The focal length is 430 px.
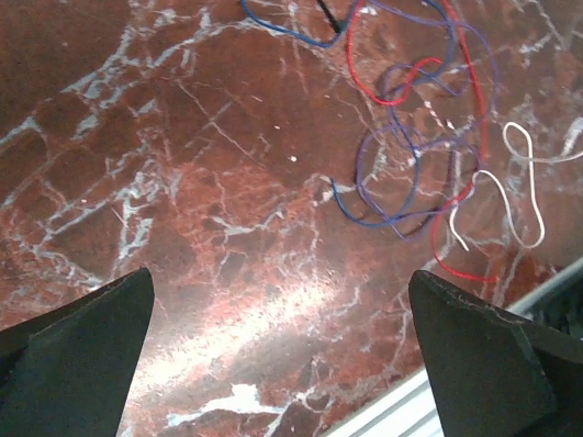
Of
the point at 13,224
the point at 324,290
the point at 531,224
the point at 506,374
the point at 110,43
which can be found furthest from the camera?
the point at 531,224

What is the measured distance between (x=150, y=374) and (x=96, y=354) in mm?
176

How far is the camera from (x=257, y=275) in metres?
0.295

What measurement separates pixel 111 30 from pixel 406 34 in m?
0.230

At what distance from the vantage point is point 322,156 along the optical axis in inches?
12.50

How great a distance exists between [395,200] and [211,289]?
0.168m

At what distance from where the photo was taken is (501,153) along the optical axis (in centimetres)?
41.7

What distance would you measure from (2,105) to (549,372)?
0.848 feet

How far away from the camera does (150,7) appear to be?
255 mm

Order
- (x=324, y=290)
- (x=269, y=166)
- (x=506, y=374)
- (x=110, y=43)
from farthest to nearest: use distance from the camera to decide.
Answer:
(x=324, y=290), (x=269, y=166), (x=110, y=43), (x=506, y=374)

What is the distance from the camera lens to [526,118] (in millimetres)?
434

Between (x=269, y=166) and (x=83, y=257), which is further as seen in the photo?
(x=269, y=166)

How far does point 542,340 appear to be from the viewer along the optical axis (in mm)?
84

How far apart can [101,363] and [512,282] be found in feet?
1.392

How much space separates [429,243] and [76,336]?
0.327m

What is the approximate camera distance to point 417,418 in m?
0.373

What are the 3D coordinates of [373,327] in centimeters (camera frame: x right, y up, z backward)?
(6.6, -8.8, -34.8)

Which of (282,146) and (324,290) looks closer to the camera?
(282,146)

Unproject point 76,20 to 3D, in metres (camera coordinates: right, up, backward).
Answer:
(-0.120, 0.110, -0.235)

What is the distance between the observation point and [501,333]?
0.090 metres

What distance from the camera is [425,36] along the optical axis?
36.4 cm

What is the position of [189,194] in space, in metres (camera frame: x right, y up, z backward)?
(-0.064, 0.015, -0.270)
